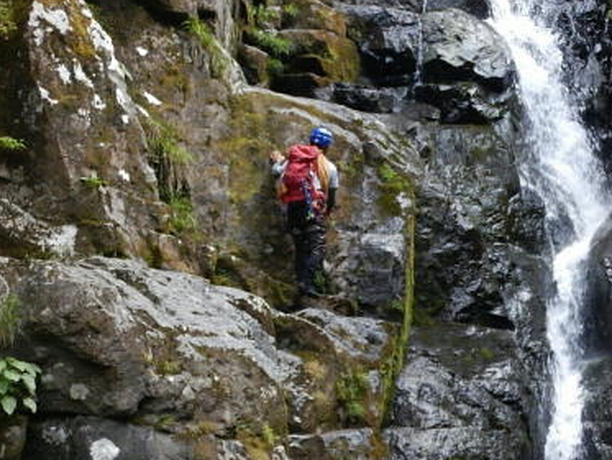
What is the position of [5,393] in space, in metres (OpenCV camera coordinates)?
(-2.27, 1.24, 6.40)

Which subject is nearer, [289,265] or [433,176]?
[289,265]

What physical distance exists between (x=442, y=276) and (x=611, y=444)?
302 centimetres

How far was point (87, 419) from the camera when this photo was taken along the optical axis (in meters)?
6.69

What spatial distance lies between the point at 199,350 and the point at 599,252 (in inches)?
242

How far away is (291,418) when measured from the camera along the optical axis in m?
8.34

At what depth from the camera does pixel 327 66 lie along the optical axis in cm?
1427

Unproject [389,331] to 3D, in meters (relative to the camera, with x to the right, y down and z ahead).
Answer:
(1.01, 1.21, 9.76)

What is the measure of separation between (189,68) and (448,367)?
16.2ft

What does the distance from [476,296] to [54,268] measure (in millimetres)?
5810

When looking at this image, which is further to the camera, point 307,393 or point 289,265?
point 289,265

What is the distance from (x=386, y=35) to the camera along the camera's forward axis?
15090 millimetres

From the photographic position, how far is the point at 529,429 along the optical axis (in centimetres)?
948

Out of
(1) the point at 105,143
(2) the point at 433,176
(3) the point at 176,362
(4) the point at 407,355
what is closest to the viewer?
(3) the point at 176,362

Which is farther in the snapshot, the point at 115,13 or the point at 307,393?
the point at 115,13

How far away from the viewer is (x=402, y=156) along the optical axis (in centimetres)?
1141

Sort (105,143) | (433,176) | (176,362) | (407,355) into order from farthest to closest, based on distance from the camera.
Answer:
(433,176) > (407,355) > (105,143) > (176,362)

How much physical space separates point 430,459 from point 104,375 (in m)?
3.80

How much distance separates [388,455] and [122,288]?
3.45 metres

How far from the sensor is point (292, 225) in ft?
32.1

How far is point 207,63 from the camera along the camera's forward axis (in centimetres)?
1078

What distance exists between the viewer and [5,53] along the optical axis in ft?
26.6

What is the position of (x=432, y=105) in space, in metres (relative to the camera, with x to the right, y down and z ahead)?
(2.11, -2.06, 13.57)
